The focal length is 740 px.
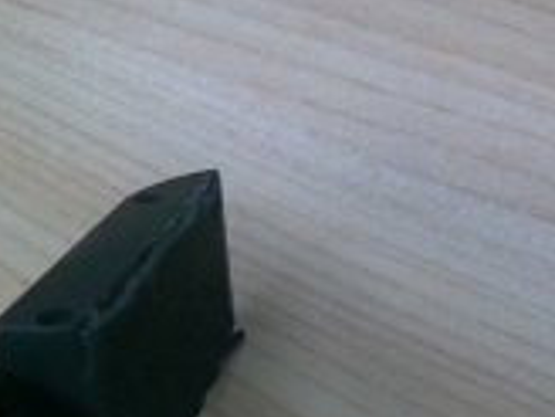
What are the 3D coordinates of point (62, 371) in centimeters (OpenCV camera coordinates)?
(-1.7, 1.3, 6.6)

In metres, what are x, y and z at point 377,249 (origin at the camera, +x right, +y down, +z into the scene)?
(0.015, 0.006, 0.111)

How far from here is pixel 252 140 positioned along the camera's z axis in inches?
4.86

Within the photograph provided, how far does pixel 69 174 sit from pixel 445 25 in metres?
0.07

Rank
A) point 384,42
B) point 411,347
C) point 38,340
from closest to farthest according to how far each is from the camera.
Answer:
point 38,340 < point 411,347 < point 384,42

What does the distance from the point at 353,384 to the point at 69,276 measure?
0.05 m

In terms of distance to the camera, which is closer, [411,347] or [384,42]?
[411,347]

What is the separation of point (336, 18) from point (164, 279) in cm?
7.2

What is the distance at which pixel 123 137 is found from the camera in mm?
128

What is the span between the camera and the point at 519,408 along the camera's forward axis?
97 mm

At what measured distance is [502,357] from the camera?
0.10 m

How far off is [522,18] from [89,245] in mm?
85

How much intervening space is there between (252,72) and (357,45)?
1.9cm

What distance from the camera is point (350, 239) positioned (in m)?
0.11

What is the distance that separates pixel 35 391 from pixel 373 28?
86 mm

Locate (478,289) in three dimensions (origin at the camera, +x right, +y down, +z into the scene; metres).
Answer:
(0.030, 0.012, 0.105)

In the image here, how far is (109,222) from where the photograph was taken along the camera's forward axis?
0.272 ft

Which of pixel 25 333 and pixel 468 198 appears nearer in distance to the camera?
pixel 25 333

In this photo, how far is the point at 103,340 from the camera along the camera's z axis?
0.218 feet

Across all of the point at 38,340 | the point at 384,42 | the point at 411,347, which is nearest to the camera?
the point at 38,340

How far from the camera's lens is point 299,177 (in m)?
0.12

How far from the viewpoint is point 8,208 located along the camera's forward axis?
4.95 inches

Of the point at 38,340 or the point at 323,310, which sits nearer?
the point at 38,340
